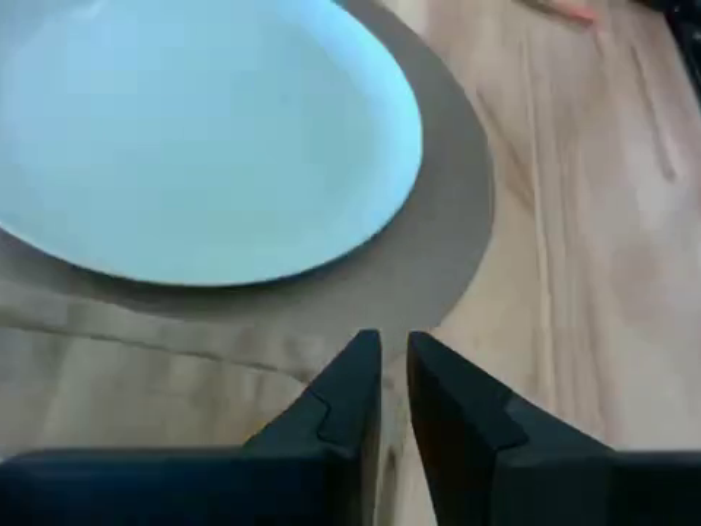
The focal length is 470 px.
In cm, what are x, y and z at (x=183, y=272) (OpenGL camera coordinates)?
(-7.7, -0.4, -21.8)

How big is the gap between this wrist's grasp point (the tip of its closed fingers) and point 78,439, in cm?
12.8

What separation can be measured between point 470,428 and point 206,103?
268mm

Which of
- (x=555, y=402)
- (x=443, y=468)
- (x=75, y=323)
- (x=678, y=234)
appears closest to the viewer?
(x=443, y=468)

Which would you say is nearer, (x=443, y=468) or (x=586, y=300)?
(x=443, y=468)

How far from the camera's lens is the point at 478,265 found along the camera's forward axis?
0.29 metres

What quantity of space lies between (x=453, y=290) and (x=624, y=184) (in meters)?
0.20

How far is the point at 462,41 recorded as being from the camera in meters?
0.41

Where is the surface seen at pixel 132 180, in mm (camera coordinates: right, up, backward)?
(-111, 42, -240)

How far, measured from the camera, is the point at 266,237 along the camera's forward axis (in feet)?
0.81

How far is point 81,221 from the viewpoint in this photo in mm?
217

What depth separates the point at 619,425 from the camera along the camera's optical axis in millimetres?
257

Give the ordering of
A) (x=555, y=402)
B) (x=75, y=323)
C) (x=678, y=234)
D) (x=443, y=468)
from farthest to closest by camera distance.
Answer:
(x=678, y=234)
(x=555, y=402)
(x=75, y=323)
(x=443, y=468)

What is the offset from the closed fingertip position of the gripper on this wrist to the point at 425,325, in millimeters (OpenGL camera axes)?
(30, -13, -144)

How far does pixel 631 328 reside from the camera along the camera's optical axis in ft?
0.97

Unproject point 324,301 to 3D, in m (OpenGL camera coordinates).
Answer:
(-0.013, -0.020, -0.243)

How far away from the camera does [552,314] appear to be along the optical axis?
0.28 meters

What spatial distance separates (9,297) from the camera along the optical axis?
183 millimetres

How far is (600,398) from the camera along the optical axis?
26.3 centimetres

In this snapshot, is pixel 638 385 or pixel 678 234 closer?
pixel 638 385

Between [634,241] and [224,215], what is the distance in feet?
0.95

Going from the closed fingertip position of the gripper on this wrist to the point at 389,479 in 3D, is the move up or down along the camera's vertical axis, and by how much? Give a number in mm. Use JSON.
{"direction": "down", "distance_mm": 76}

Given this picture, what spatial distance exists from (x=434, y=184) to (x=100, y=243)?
19.9 cm

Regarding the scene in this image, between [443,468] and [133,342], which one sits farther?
[133,342]

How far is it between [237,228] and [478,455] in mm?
201

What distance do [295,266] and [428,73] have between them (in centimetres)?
22.3

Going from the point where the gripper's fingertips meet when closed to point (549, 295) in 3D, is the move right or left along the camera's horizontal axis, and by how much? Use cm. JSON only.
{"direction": "right", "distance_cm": 11.3}
